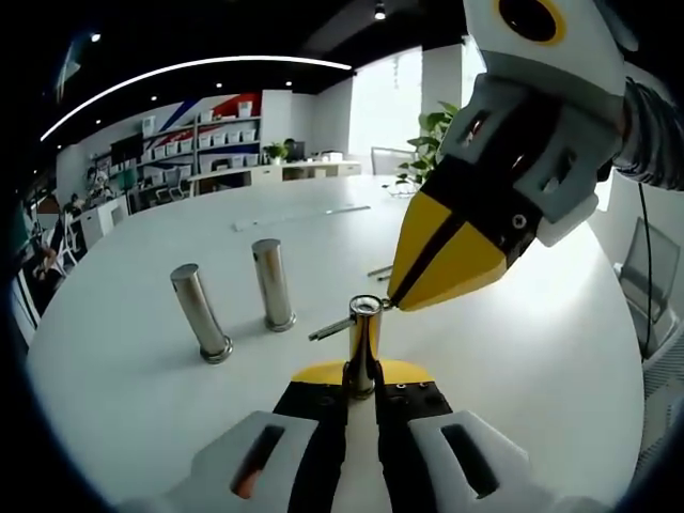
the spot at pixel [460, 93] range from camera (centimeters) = 191.5
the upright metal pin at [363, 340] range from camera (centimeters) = 9.4
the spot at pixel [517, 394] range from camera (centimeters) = 10.1
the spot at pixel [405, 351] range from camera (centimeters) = 14.6
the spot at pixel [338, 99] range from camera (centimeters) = 402.0
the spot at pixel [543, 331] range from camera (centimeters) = 15.0
